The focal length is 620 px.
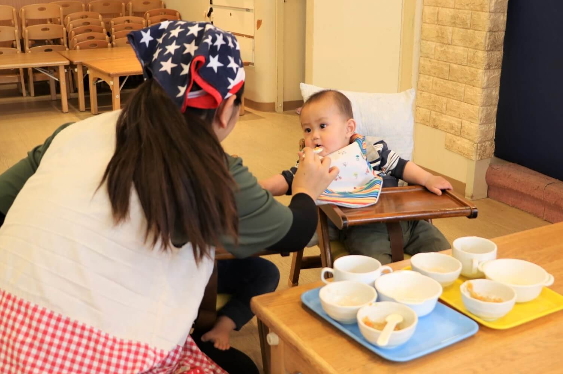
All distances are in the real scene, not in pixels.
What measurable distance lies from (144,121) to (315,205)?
498 mm

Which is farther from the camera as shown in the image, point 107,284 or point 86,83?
point 86,83

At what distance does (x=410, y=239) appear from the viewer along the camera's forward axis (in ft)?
7.45

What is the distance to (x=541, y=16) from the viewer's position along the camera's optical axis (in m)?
3.41

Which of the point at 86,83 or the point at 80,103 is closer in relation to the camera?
the point at 80,103

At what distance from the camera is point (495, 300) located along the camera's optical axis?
1359mm

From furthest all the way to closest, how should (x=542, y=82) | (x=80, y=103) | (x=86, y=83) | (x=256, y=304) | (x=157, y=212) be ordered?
(x=86, y=83) > (x=80, y=103) > (x=542, y=82) > (x=256, y=304) > (x=157, y=212)

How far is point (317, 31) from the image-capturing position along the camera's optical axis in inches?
192

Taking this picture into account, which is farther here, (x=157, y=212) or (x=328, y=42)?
(x=328, y=42)

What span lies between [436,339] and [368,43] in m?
3.30

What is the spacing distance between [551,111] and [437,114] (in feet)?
2.21

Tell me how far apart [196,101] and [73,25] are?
628 cm

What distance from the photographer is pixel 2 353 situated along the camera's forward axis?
46.6 inches

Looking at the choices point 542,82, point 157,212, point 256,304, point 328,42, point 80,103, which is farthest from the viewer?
point 80,103

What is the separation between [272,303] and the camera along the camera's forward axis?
4.71 ft

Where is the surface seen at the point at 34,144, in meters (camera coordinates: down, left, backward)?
(-0.33, 1.93, -4.92)

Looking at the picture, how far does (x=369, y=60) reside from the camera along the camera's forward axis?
4304 millimetres

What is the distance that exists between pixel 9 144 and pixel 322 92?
11.6ft

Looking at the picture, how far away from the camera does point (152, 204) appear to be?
114 cm

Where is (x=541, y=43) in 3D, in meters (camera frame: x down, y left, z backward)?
(-0.79, -1.43, -3.44)

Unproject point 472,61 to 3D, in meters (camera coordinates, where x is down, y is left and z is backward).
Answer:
(-0.71, -1.08, -3.54)

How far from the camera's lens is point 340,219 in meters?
1.90

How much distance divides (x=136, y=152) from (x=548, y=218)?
9.46 ft
